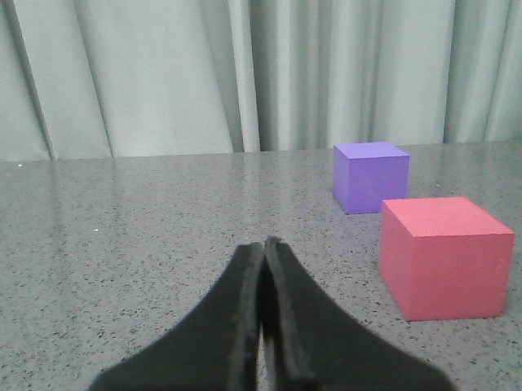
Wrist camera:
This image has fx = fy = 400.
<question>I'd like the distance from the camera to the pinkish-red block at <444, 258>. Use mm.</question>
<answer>237</answer>
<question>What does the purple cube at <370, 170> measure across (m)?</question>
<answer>0.080</answer>
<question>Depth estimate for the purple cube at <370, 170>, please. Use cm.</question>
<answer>39.3</answer>
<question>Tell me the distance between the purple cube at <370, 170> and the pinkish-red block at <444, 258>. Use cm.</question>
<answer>16.6</answer>
